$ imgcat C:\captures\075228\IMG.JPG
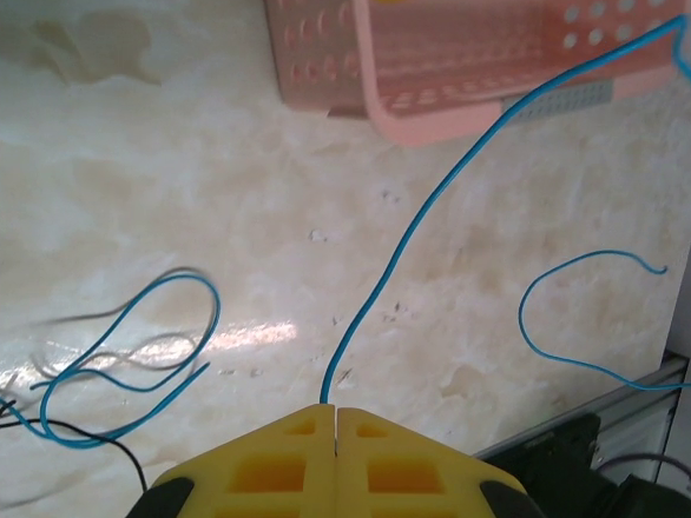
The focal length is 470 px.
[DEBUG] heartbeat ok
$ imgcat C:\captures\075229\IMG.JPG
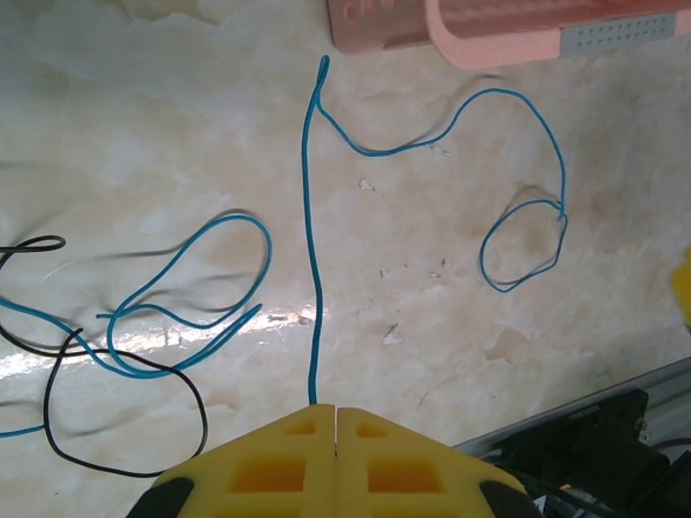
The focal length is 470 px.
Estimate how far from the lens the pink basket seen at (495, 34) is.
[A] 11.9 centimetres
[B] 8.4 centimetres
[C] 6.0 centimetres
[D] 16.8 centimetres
D
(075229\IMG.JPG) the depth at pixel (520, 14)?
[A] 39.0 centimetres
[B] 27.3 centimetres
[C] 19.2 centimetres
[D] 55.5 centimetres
B
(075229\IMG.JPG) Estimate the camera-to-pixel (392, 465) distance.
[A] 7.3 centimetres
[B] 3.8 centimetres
A
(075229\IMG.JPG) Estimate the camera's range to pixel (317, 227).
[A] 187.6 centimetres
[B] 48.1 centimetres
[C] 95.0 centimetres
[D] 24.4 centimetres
D
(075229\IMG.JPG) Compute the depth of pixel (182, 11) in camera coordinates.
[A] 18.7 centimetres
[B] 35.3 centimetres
A
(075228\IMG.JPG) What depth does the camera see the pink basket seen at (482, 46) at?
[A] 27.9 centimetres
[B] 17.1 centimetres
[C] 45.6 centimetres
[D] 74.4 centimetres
A
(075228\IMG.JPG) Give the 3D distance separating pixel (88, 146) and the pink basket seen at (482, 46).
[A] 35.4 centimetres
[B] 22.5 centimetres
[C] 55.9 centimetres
B
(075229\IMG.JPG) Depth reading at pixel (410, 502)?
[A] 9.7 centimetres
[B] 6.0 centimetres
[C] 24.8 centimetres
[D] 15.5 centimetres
B
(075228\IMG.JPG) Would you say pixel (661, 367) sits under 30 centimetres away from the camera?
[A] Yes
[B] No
B
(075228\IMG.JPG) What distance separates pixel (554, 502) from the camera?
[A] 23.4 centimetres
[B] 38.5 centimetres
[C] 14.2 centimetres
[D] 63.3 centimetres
B
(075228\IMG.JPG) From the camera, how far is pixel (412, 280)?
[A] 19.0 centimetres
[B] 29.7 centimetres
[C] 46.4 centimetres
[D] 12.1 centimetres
B
